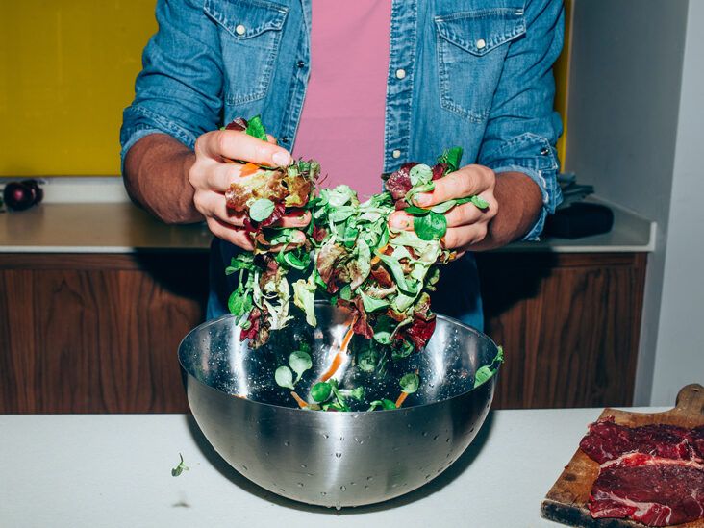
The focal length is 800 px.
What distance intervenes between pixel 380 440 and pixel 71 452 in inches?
18.1

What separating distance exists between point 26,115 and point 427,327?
84.5 inches

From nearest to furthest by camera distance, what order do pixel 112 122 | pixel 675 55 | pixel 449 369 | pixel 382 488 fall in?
1. pixel 382 488
2. pixel 449 369
3. pixel 675 55
4. pixel 112 122

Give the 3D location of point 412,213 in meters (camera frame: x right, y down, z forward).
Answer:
(0.07, -0.05, 0.86)

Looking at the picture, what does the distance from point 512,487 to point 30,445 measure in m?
0.62

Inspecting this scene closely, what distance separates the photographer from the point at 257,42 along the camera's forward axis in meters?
1.32

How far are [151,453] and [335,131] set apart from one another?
612 mm

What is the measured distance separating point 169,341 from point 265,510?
1402 millimetres

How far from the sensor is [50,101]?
8.64ft

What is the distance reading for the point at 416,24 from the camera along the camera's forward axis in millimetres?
1307

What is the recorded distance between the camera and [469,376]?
104 cm

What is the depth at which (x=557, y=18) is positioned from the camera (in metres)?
1.36

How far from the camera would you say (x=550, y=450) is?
3.46 feet

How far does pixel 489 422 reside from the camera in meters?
1.13

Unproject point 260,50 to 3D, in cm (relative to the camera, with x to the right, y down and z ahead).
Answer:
(-15, -35, 132)

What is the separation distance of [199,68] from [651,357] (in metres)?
1.51

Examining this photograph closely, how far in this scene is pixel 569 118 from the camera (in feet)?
9.39

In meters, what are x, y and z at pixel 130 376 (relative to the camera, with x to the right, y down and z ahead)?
(-0.63, 0.32, 2.25)

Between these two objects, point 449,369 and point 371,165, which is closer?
point 449,369

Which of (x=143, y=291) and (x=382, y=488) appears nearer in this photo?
(x=382, y=488)

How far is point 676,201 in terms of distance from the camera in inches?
82.9

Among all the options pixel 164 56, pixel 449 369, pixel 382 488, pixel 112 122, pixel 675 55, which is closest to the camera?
pixel 382 488

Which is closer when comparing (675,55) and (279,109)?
(279,109)
